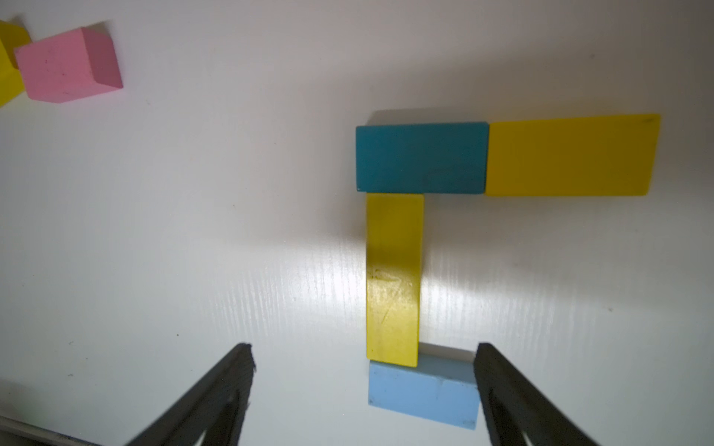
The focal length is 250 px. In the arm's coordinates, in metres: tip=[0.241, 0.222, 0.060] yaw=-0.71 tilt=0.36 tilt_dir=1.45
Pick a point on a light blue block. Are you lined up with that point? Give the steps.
Light blue block: at (423, 390)
Where the gripper would land: (376, 306)
Gap right in the image: about 0.028 m
Gap up in the image: about -0.045 m
Image right, in the arm's axes = (cos(yaw), sin(yaw)) = (cos(-0.71), sin(-0.71)) = (0.758, -0.652)
Image up, in the arm's axes = (-sin(yaw), cos(yaw)) = (0.652, 0.758)
Move = gap right * image right + gap up * image up = 0.028 * (0.758, -0.652) + (-0.045) * (0.652, 0.758) = (-0.008, -0.052) m
Goal = tip + move = (0.241, 0.222) + (-0.008, -0.052) = (0.233, 0.170) m
Length of the move = sqrt((-0.008)^2 + (-0.052)^2) = 0.053 m
Lined up (within 0.02 m)? 0.053 >= 0.02, so no
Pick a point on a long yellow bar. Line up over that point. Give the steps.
Long yellow bar: at (392, 278)
Where the gripper would land: (376, 306)
Gap right in the image: about 0.009 m
Gap up in the image: about 0.016 m
Image right, in the arm's axes = (cos(yaw), sin(yaw)) = (cos(-0.71), sin(-0.71)) = (0.758, -0.652)
Image up, in the arm's axes = (-sin(yaw), cos(yaw)) = (0.652, 0.758)
Move = gap right * image right + gap up * image up = 0.009 * (0.758, -0.652) + 0.016 * (0.652, 0.758) = (0.017, 0.006) m
Goal = tip + move = (0.241, 0.222) + (0.017, 0.006) = (0.258, 0.228) m
Length of the move = sqrt(0.017^2 + 0.006^2) = 0.018 m
Lined up to begin with (within 0.02 m)? 0.018 < 0.02, so yes
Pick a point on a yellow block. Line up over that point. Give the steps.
Yellow block: at (572, 155)
Where the gripper would land: (376, 306)
Gap right in the image: about 0.082 m
Gap up in the image: about 0.075 m
Image right, in the arm's axes = (cos(yaw), sin(yaw)) = (cos(-0.71), sin(-0.71)) = (0.758, -0.652)
Image up, in the arm's axes = (-sin(yaw), cos(yaw)) = (0.652, 0.758)
Move = gap right * image right + gap up * image up = 0.082 * (0.758, -0.652) + 0.075 * (0.652, 0.758) = (0.111, 0.003) m
Goal = tip + move = (0.241, 0.222) + (0.111, 0.003) = (0.352, 0.225) m
Length of the move = sqrt(0.111^2 + 0.003^2) = 0.111 m
Lined up to begin with (within 0.02 m)? 0.111 >= 0.02, so no
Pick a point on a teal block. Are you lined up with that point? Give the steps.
Teal block: at (421, 159)
Where the gripper would land: (376, 306)
Gap right in the image: about 0.020 m
Gap up in the image: about 0.073 m
Image right, in the arm's axes = (cos(yaw), sin(yaw)) = (cos(-0.71), sin(-0.71)) = (0.758, -0.652)
Image up, in the arm's axes = (-sin(yaw), cos(yaw)) = (0.652, 0.758)
Move = gap right * image right + gap up * image up = 0.020 * (0.758, -0.652) + 0.073 * (0.652, 0.758) = (0.063, 0.042) m
Goal = tip + move = (0.241, 0.222) + (0.063, 0.042) = (0.304, 0.264) m
Length of the move = sqrt(0.063^2 + 0.042^2) = 0.076 m
Lined up (within 0.02 m)? 0.076 >= 0.02, so no
